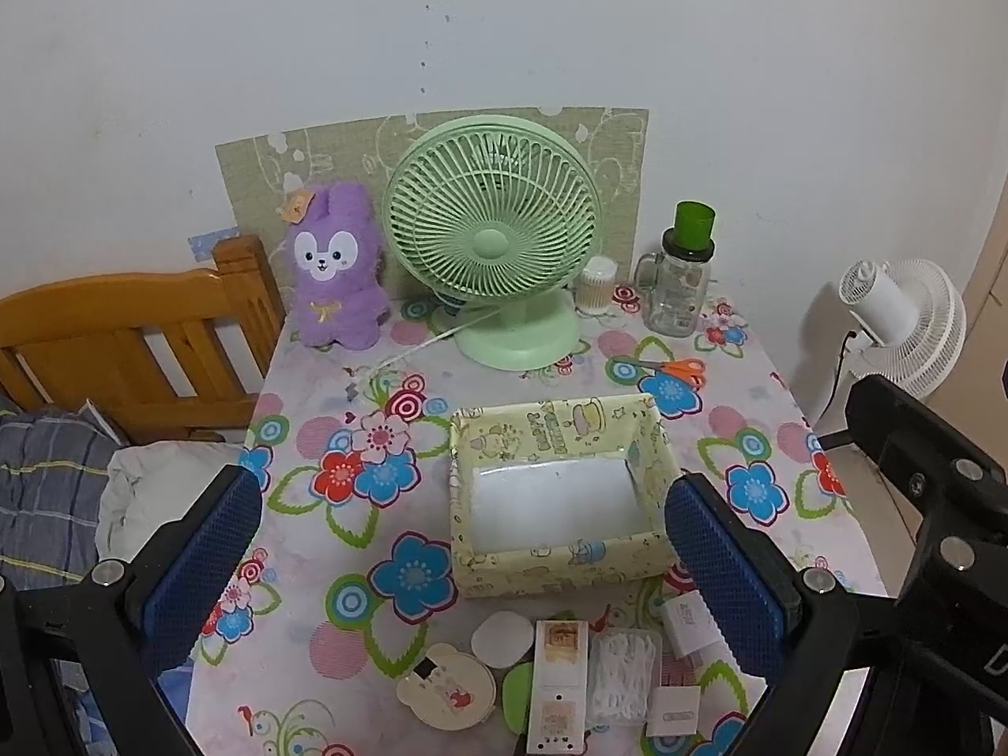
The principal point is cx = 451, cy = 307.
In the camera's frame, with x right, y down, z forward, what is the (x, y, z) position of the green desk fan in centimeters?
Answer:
[2.8, -11.4, 42.6]
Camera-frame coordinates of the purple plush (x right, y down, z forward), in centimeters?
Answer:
[-16.5, -11.3, 61.2]
